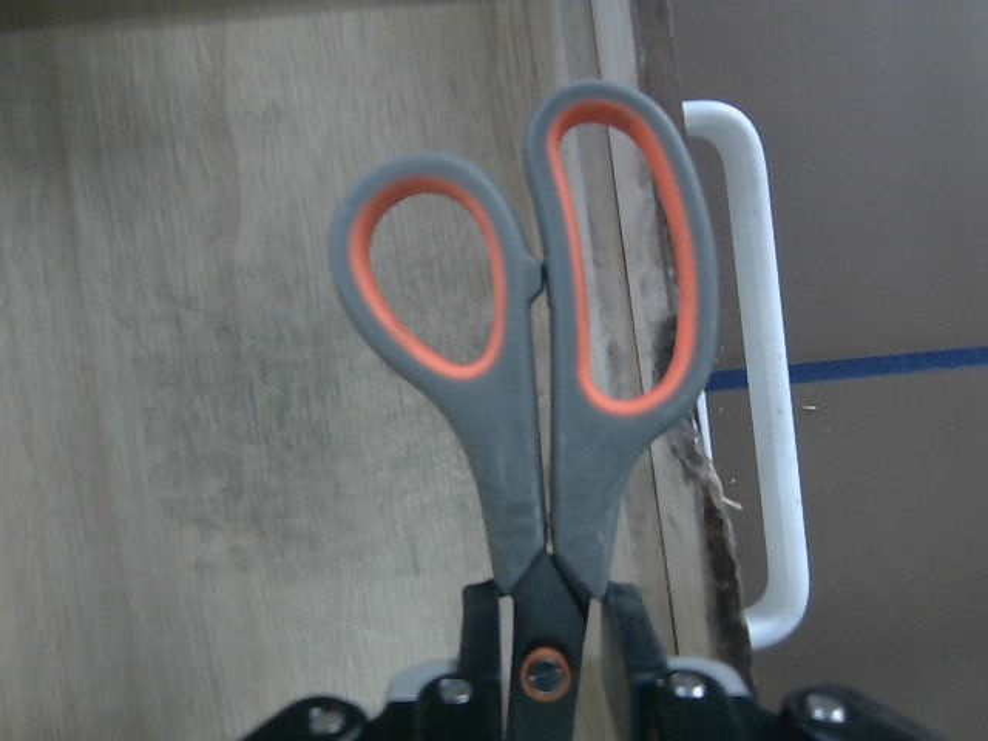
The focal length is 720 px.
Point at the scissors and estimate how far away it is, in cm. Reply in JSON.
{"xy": [485, 397], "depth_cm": 14.2}
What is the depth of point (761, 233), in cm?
21.4
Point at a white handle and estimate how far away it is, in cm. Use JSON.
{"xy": [715, 122], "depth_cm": 21.1}
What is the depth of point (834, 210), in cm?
35.2
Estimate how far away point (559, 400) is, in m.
0.141
